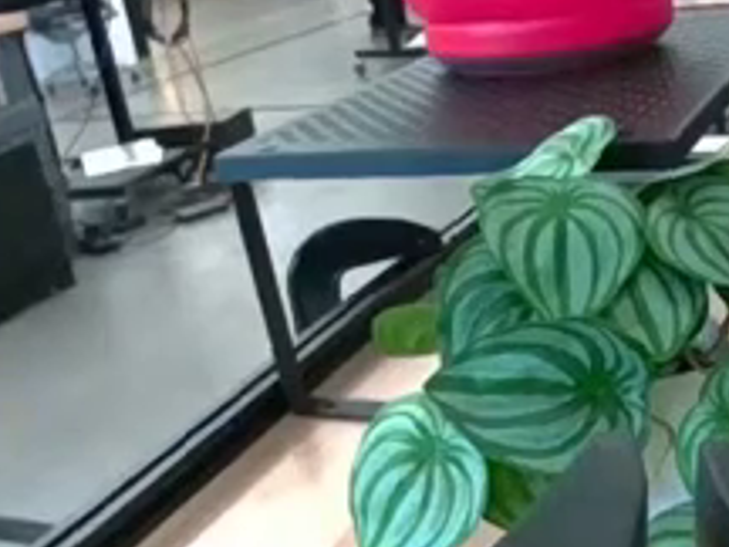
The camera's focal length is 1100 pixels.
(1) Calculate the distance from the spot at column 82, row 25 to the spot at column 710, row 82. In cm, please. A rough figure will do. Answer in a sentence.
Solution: Going straight from the spot at column 82, row 25 to the spot at column 710, row 82 covers 465 centimetres.
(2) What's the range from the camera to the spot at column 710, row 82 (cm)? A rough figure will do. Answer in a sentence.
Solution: From the lens, the spot at column 710, row 82 is about 49 centimetres away.
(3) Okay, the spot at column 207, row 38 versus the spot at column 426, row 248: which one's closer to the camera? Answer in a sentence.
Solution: Comparing the spot at column 207, row 38 and the spot at column 426, row 248, the smaller distance from the camera belongs to the spot at column 426, row 248.
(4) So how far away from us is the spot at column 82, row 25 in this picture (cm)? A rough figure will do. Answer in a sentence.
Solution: From the lens, the spot at column 82, row 25 is about 486 centimetres away.
